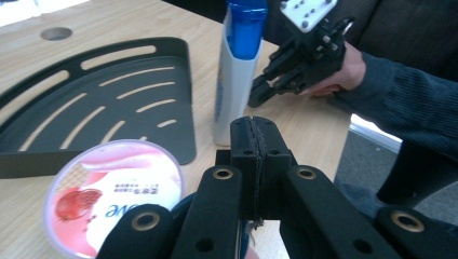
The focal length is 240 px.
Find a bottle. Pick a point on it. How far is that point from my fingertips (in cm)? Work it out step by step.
Where the fingertips would meet: pixel (249, 145), depth ≈ 11.4 cm
Bottle: pixel (246, 11), depth ≈ 17.7 cm
Ahead = object depth - fingertip depth = 17.7 - 11.4 = 6.3 cm
Right of the fingertips ≈ 0.4 cm
Down from the fingertips ≈ -9.7 cm
Total distance = sqrt(ahead^2 + right^2 + down^2) = sqrt(6.3^2 + 0.4^2 + (-9.7)^2) = 11.6 cm
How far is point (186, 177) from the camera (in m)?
0.265
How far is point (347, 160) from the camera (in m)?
1.077
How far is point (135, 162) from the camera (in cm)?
19.1
